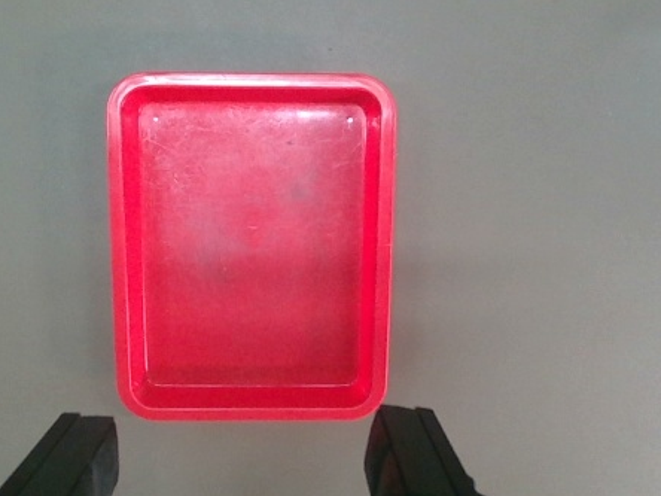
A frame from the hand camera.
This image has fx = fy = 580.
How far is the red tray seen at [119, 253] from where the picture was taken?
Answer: 0.531 m
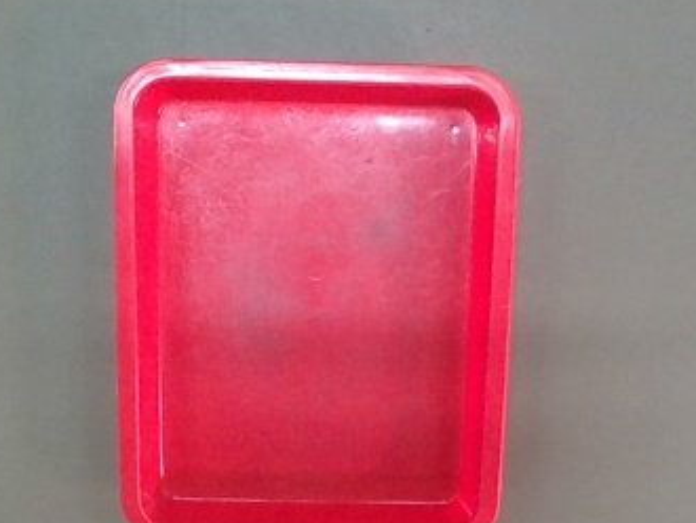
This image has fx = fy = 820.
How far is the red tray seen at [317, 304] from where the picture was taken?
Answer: 0.577 m
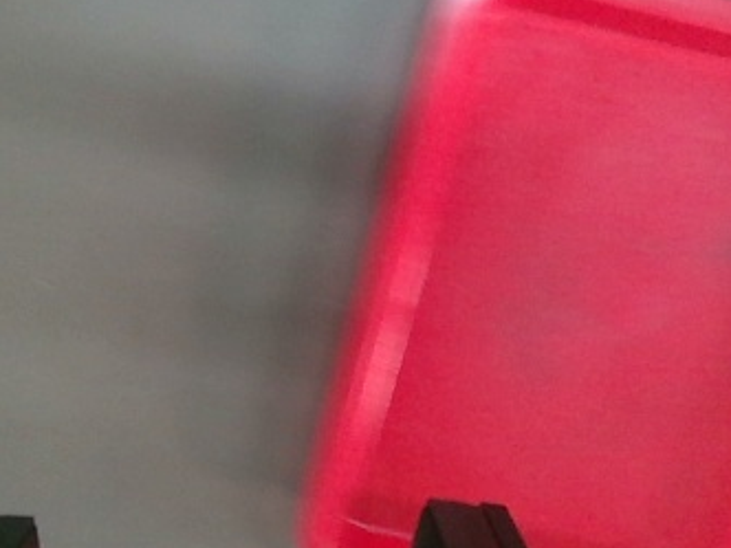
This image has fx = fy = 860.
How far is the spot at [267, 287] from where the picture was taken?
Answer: 0.434 m
